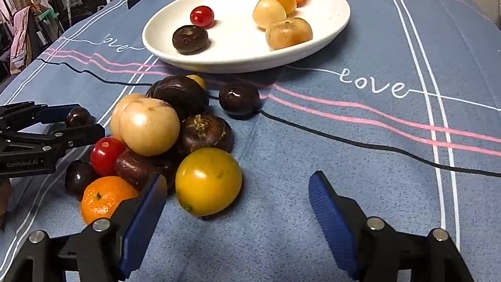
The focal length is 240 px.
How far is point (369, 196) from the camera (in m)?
0.13
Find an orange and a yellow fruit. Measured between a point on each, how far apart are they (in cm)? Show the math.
Orange: pixel (104, 194), depth ≈ 12.5 cm
Yellow fruit: pixel (210, 174), depth ≈ 12.6 cm
Gap in the image plane ≈ 6.8 cm
Depth gap = 12.6 - 12.5 = 0.1 cm
Distance = sqrt(gap in the image plane^2 + depth gap^2) = sqrt(6.8^2 + 0.1^2) = 6.8 cm
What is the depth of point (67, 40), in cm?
41.0
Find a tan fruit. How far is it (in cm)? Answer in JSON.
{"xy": [285, 33], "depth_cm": 20.4}
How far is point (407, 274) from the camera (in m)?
0.09
